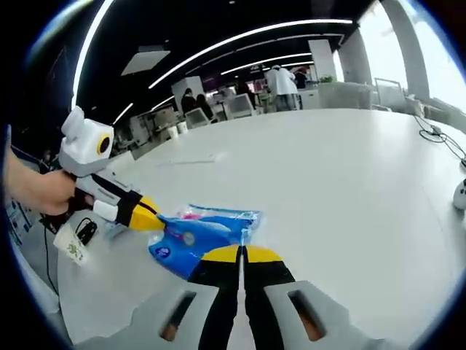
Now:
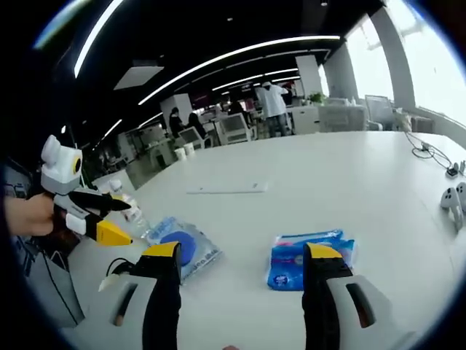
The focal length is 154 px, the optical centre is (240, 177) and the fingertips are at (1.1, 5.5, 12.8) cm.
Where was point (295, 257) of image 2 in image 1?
[184, 234]
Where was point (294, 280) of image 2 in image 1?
[175, 256]
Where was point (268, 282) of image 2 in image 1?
[150, 251]
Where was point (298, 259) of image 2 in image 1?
[186, 236]
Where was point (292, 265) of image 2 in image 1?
[180, 240]
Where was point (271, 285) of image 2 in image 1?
[153, 255]
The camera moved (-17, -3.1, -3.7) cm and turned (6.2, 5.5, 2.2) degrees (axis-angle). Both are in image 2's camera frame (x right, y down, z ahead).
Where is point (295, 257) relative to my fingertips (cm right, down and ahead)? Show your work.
Match in image 1: (184, 234)
Lens distortion: too large to triangulate
Depth by eye ≈ 19.8 cm
Right of the camera ≈ 8.2 cm
Down from the camera ≈ 12.0 cm
From the fingertips = (right, down, depth) - fingertips = (8.2, 12.0, 19.8) - (1.1, 5.5, 12.8) = (7.1, 6.5, 7.0) cm
Between the fingers? no
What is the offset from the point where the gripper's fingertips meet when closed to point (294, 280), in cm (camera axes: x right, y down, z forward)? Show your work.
Match in image 1: (175, 256)
Lens distortion: too large to triangulate
Depth by eye ≈ 17.8 cm
Right of the camera ≈ 7.9 cm
Down from the camera ≈ 15.0 cm
From the fingertips = (right, down, depth) - fingertips = (7.9, 15.0, 17.8) - (1.1, 5.5, 12.8) = (6.8, 9.5, 5.0) cm
Between the fingers? no
